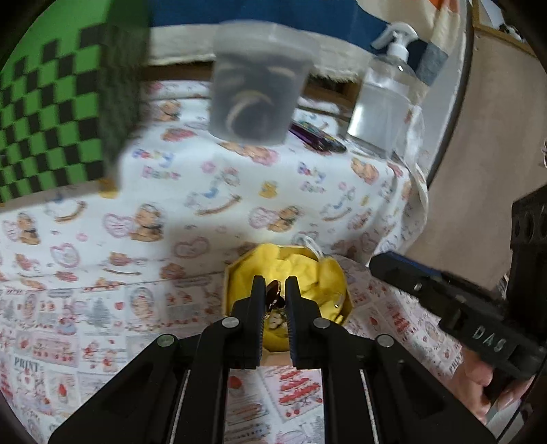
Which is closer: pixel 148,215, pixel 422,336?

Pixel 148,215

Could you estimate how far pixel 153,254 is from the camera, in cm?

Approximately 16.7cm

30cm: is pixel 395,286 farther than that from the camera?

No

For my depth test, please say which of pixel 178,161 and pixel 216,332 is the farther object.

Pixel 178,161

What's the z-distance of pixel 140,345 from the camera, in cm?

Approximately 14.0cm

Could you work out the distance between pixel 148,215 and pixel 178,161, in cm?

Approximately 5.0cm

